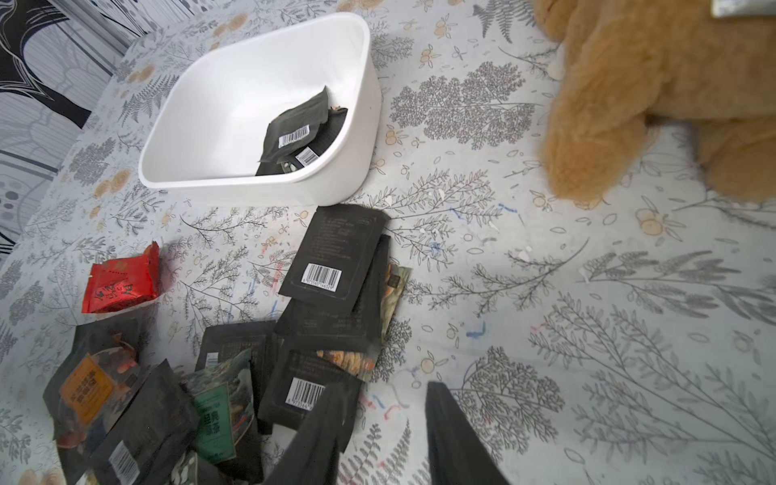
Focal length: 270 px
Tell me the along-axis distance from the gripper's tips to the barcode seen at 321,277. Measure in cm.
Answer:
approximately 12.2cm
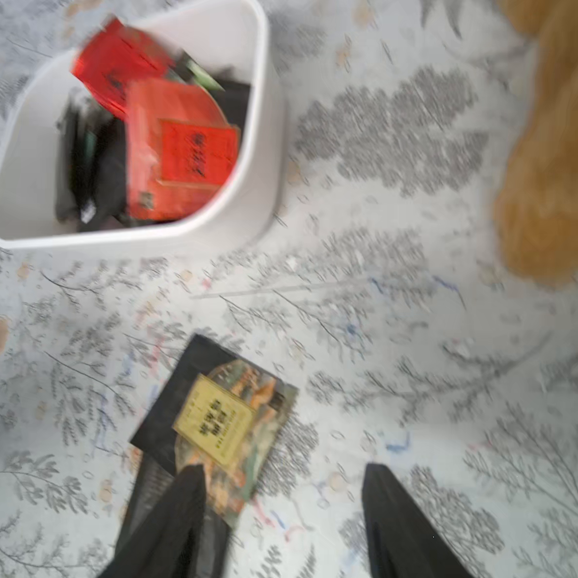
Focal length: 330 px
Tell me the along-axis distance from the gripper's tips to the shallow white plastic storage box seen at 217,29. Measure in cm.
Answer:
approximately 21.9cm
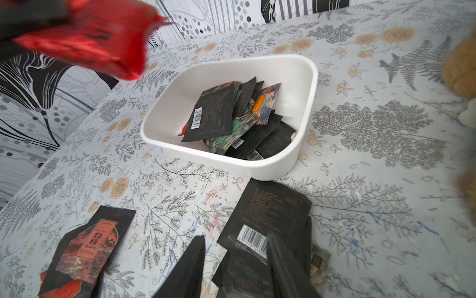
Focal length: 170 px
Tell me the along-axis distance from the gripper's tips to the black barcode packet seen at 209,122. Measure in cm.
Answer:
approximately 17.5cm
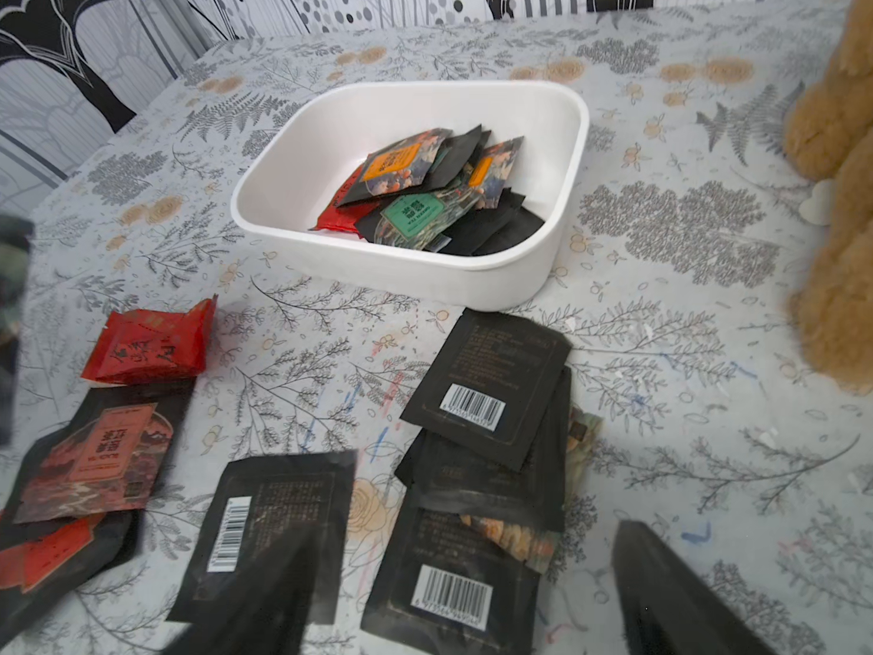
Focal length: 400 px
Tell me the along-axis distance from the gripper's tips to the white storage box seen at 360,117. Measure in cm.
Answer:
approximately 33.0cm
